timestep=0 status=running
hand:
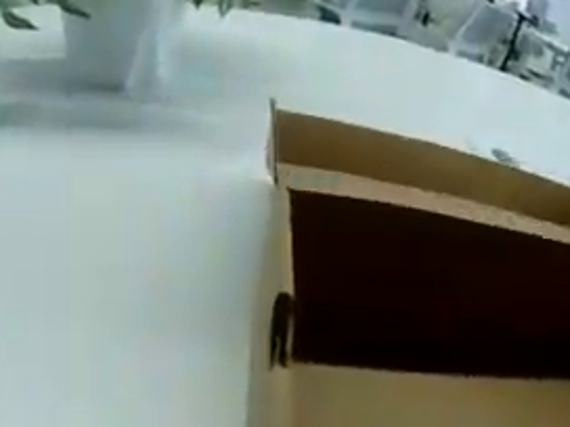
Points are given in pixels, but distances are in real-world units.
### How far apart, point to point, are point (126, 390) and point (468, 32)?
2941mm

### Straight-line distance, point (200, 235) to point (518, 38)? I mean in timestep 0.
4235mm

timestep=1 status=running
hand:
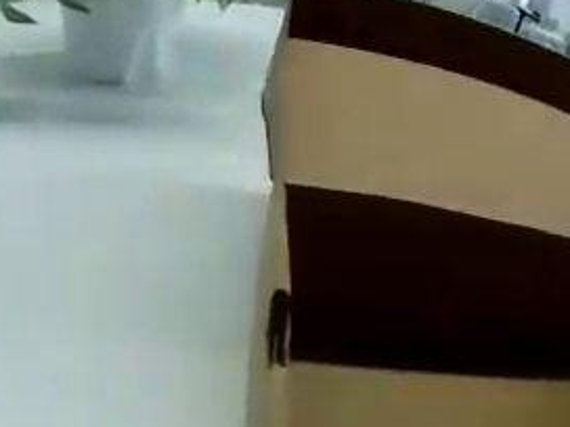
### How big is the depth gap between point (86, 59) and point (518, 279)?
249mm

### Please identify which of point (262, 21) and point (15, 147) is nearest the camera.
Point (15, 147)

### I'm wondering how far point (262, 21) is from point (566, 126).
673mm

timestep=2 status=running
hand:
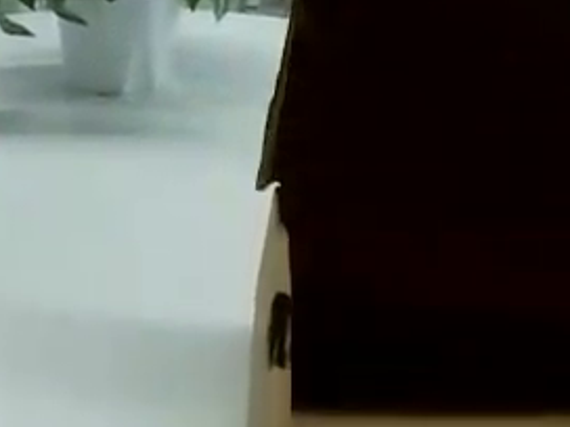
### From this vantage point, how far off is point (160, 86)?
513mm

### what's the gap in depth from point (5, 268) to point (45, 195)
66mm

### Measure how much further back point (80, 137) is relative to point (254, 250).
99mm

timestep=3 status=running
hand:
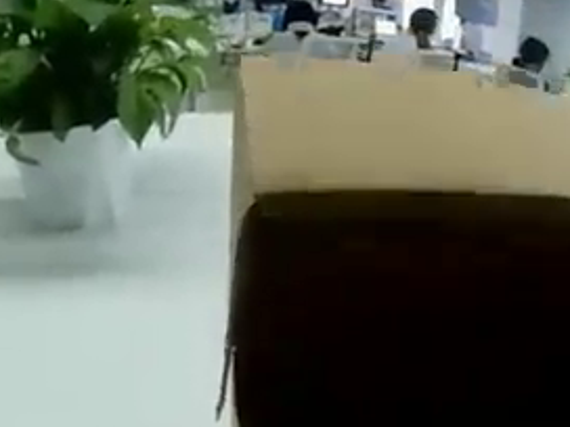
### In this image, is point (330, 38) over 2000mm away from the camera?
Yes

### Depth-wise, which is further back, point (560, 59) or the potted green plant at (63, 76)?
Point (560, 59)

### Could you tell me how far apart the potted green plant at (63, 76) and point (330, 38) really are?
2496mm

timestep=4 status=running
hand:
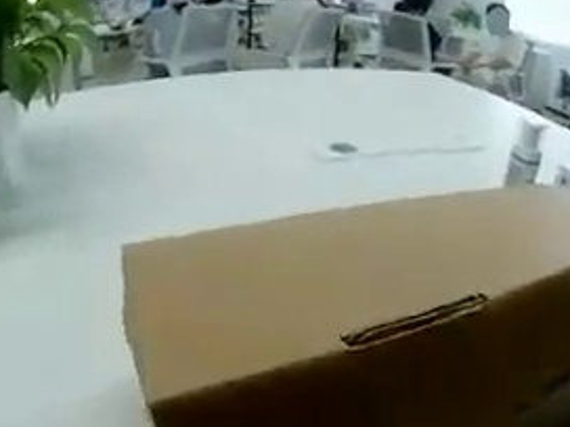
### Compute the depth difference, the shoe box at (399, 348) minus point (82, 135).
-565mm

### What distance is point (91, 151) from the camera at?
589mm

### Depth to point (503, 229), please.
167mm

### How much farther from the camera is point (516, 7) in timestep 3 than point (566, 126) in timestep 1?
5162mm

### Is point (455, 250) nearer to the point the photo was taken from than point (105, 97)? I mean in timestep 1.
Yes

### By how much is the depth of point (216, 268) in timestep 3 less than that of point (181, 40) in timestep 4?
2035mm

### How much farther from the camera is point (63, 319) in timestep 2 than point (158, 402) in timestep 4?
141mm

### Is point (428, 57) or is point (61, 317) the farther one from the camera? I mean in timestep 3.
Point (428, 57)

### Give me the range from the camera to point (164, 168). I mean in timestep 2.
362mm

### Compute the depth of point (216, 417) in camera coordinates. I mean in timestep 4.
85mm

